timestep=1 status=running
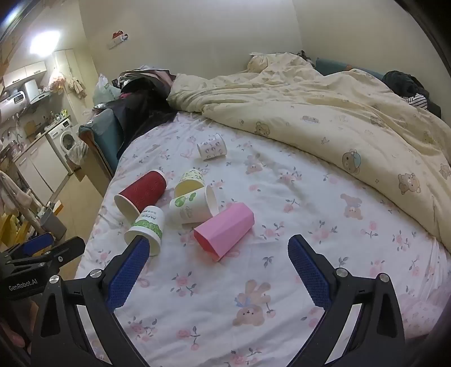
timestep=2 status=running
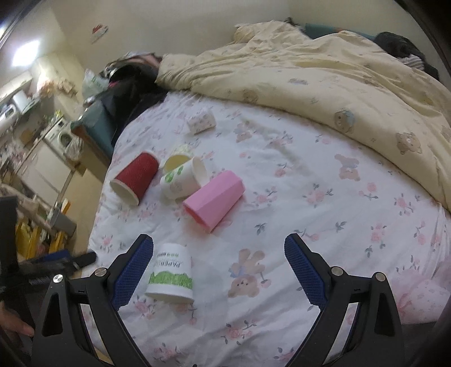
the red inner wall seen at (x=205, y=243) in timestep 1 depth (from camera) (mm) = 261
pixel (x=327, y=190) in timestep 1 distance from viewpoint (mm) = 317
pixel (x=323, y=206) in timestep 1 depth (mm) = 296
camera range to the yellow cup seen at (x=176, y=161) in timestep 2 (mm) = 340
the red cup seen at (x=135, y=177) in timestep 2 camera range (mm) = 357
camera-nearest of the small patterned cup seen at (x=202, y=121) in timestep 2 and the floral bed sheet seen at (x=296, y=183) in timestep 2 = floral bed sheet
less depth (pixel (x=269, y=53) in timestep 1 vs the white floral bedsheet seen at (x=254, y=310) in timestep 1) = white floral bedsheet seen at (x=254, y=310) in timestep 1
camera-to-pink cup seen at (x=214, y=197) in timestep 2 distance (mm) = 266
